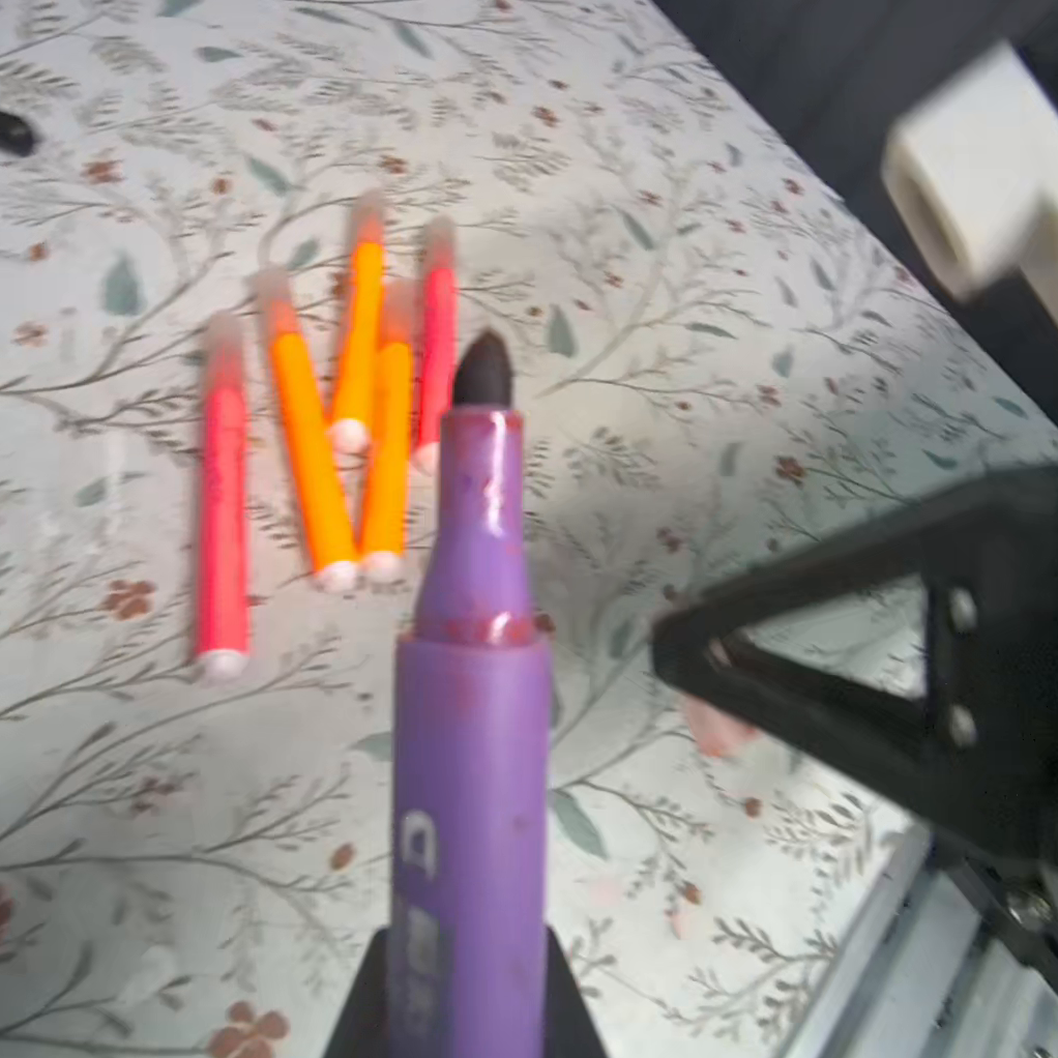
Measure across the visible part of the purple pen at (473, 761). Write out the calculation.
Real size ~ 1.4 cm
Opposite edges: (394, 758), (548, 764)
Size in the image = sqrt((548 - 394)**2 + (764 - 758)**2) = 154 px
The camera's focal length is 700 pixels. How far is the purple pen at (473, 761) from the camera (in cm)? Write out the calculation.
Depth = focal length * real size / size in the image = 700 * 1.4 / 154 = 6.4 cm
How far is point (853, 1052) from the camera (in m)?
0.24
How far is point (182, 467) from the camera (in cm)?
24.6
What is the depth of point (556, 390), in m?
0.33
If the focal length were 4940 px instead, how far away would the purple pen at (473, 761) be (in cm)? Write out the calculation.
Depth = focal length * real size / size in the image = 4940 * 1.4 / 154 = 44.9 cm
